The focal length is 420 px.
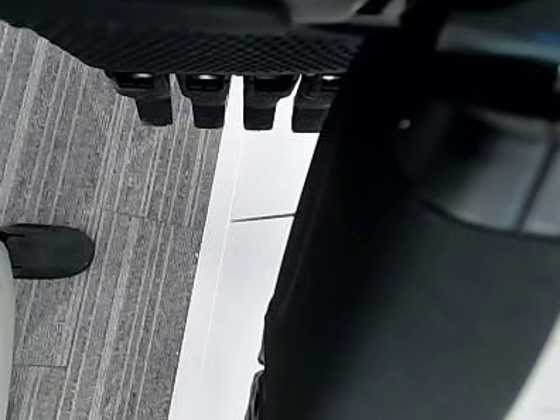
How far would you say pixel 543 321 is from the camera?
0.05m

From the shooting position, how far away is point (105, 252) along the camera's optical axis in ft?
1.86

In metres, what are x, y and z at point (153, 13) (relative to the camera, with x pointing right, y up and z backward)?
(-0.015, 0.024, -0.050)

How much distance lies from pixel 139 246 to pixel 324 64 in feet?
1.85

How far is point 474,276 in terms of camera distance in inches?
1.74

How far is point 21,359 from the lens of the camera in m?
0.51

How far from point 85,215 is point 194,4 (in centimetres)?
57.1

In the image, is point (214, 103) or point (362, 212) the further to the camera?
point (214, 103)

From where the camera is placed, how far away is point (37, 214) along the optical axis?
0.53 meters

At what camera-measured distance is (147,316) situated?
591 mm

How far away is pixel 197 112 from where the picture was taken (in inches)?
5.37

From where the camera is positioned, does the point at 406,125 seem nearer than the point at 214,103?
Yes

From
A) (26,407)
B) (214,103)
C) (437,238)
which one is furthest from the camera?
(26,407)

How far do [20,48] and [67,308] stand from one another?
13.97 inches

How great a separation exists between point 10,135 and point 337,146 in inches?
23.53

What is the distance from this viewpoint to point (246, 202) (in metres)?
0.53

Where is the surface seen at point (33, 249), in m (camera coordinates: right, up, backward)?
(-0.306, -0.050, -0.499)

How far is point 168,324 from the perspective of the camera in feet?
1.98

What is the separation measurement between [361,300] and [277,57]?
0.04 meters

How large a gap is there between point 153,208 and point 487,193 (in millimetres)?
595

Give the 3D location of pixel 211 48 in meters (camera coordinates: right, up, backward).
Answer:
(-0.011, 0.026, -0.066)

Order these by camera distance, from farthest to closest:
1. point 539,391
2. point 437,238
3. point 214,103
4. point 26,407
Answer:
point 26,407, point 539,391, point 214,103, point 437,238

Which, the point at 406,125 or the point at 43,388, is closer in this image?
the point at 406,125
